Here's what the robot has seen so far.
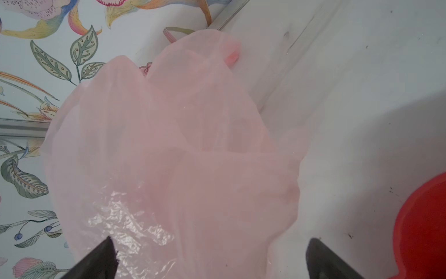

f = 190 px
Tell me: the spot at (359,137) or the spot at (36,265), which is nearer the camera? the spot at (359,137)
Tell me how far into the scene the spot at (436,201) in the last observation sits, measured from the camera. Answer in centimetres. 11.7 cm
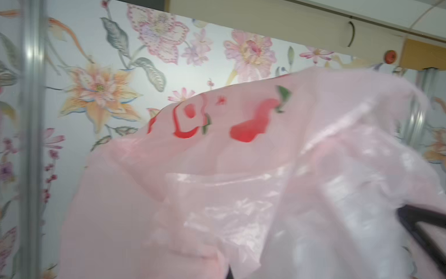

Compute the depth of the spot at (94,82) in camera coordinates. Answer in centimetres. 50.5 cm
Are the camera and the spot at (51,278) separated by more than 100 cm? no
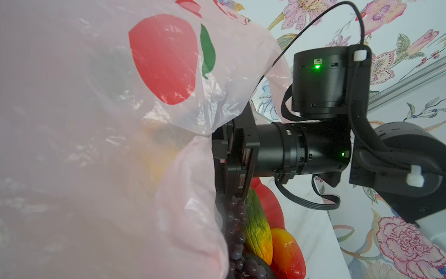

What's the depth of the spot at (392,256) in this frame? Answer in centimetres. 61.0 cm
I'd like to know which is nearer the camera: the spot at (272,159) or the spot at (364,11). the spot at (272,159)
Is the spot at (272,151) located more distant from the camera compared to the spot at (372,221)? no
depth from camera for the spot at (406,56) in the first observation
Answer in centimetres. 16.4 cm
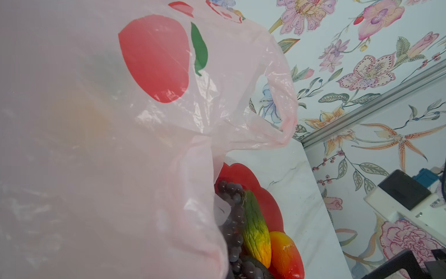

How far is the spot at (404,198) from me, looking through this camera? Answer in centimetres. 20.3 cm
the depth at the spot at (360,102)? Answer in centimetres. 74.9 cm
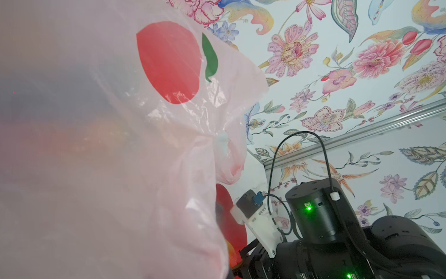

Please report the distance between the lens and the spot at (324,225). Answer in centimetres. 24.6 cm
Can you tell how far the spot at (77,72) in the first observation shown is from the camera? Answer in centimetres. 35.3 cm
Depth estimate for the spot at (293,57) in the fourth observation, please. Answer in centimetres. 57.5 cm
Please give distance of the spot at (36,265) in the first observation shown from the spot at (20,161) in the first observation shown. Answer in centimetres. 21.6 cm
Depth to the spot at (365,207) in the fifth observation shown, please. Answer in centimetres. 73.4 cm
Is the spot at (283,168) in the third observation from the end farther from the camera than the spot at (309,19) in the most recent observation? no
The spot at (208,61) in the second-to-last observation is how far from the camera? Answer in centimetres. 13.0 cm
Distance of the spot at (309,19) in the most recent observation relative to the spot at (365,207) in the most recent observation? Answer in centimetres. 64.0 cm
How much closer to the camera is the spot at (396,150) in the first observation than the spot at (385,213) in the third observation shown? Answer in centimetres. 48.1 cm
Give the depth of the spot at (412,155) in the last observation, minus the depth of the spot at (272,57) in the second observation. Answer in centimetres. 11.8 cm
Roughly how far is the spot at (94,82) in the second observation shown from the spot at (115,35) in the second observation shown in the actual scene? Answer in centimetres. 12.9 cm
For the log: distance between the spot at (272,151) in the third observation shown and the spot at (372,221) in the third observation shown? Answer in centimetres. 68.3 cm
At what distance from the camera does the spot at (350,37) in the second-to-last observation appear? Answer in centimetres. 54.3 cm
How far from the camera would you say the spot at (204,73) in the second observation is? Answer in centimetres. 57.2 cm
